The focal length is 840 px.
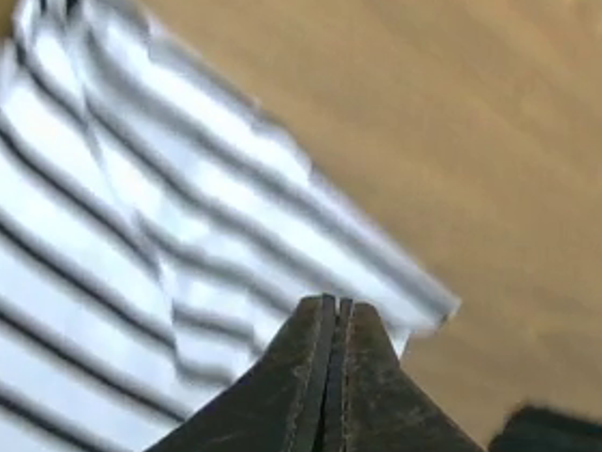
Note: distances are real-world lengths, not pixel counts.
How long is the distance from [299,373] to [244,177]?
0.645 ft

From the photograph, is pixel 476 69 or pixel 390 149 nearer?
pixel 390 149

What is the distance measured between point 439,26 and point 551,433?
0.602 feet

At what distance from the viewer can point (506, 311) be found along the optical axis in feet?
1.382

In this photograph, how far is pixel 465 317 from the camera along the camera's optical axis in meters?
0.402

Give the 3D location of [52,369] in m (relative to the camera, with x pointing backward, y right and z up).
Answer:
(-0.253, -0.072, -0.042)

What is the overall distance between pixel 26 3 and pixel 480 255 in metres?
0.243

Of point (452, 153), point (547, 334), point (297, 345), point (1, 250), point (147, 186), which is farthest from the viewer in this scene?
point (547, 334)

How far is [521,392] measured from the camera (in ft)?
1.435

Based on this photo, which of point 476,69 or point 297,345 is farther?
point 476,69

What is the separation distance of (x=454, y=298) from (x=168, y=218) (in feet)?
0.547

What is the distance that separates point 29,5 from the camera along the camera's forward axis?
0.793ft

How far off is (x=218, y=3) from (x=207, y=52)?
18mm

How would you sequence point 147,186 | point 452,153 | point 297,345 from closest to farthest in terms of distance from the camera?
point 297,345 < point 147,186 < point 452,153

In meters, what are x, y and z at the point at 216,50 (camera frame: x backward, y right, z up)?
(-0.299, -0.029, 0.062)

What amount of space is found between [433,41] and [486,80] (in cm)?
4.2

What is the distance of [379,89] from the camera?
1.149ft

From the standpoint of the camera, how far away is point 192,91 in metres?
0.274

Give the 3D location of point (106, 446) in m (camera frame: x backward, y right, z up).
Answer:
(-0.267, -0.060, -0.069)

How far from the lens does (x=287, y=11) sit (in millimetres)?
316

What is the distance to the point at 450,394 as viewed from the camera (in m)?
0.401

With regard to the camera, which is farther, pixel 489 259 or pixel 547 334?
pixel 547 334

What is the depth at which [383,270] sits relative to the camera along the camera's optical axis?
35.2 centimetres
